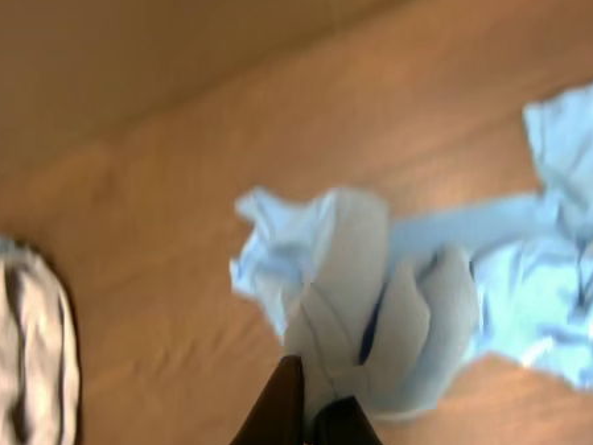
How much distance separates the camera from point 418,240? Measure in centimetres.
39.8 cm.

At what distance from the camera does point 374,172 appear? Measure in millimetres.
419 mm.

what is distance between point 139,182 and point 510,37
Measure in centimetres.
41.0 cm.

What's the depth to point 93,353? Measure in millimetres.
447 mm.

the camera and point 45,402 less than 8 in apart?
No.

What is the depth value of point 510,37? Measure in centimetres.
41.3 cm.

